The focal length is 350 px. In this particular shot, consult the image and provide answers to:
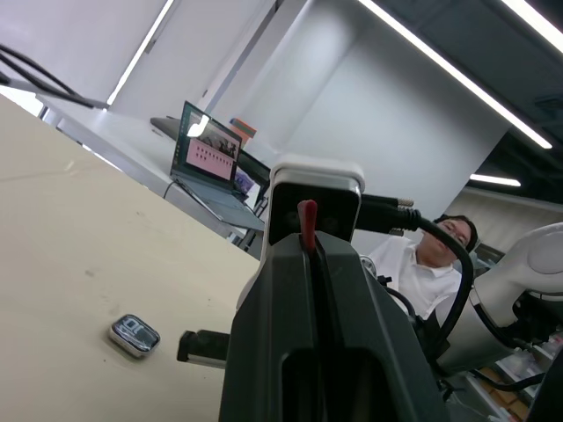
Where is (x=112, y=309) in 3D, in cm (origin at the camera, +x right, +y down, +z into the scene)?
(-15.2, 8.9, 31.2)

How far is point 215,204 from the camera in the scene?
1.064 m

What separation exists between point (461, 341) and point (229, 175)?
1116 millimetres

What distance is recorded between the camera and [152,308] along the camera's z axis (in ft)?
1.153

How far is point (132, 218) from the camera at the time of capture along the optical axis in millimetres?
514

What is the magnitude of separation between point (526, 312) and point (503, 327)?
0.81 inches

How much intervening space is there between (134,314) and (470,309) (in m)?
0.301

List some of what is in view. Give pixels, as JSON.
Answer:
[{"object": "white shirt", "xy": [422, 273]}]

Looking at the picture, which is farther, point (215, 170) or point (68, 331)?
point (215, 170)

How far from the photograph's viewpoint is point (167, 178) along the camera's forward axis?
3.305ft

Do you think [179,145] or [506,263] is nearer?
[506,263]

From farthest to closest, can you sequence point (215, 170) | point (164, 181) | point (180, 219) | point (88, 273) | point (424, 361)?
1. point (215, 170)
2. point (164, 181)
3. point (180, 219)
4. point (88, 273)
5. point (424, 361)

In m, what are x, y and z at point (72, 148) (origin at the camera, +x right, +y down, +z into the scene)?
(-0.372, -0.115, 0.615)

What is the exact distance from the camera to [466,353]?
0.284 m

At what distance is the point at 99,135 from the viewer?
956mm

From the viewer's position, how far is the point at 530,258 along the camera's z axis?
272 mm

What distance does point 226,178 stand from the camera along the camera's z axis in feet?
4.285

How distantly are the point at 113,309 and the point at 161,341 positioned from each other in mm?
53
